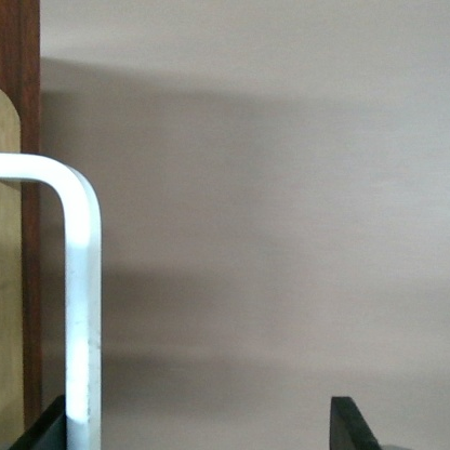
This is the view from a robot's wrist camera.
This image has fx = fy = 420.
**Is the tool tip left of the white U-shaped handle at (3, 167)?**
nope

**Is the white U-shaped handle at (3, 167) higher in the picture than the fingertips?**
yep

